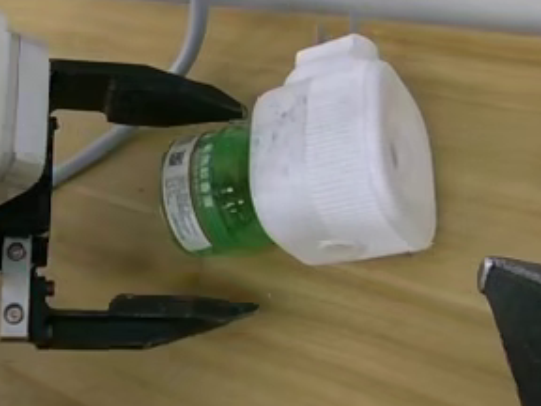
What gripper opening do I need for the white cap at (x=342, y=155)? roughly 0.062 metres
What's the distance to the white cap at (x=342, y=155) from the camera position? roughly 0.223 metres
